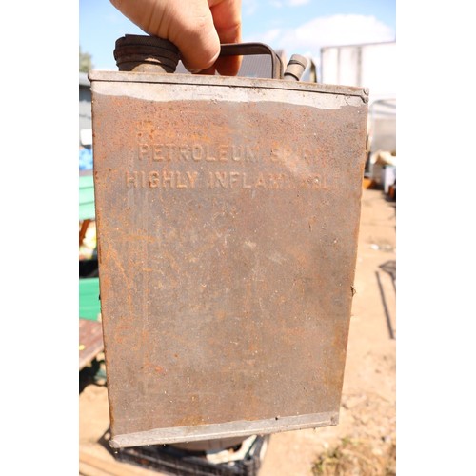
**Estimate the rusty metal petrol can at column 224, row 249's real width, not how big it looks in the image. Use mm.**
The rusty metal petrol can at column 224, row 249: about 182 millimeters.

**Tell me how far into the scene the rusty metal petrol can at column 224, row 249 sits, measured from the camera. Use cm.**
It's about 44.8 centimeters away.

